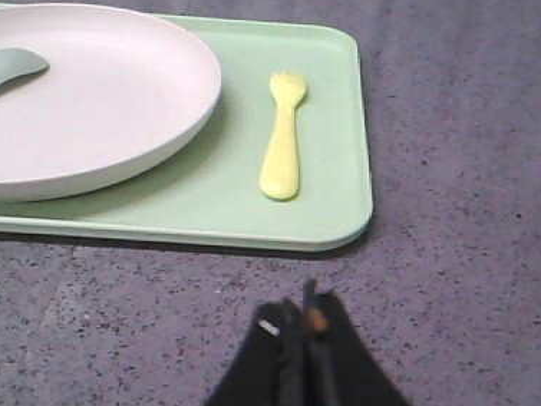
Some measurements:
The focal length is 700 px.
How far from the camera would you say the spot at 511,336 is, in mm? 326 mm
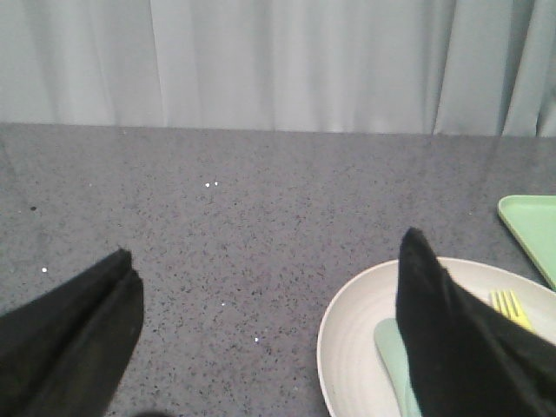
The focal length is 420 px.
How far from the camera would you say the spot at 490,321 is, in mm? 77 mm
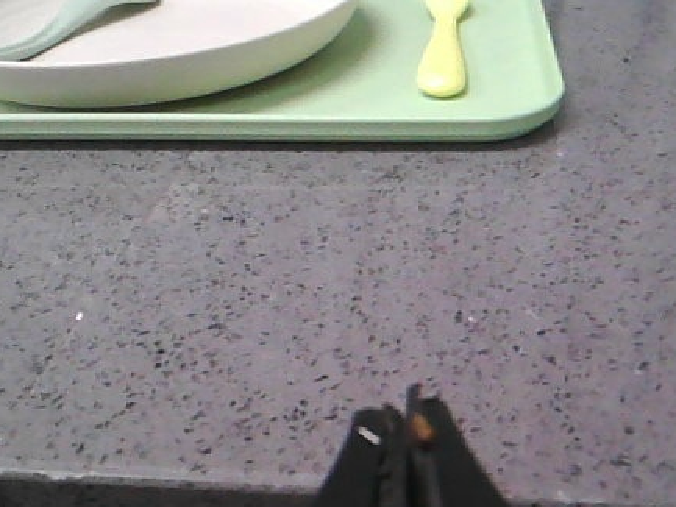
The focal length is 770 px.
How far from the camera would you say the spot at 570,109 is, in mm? 327 mm
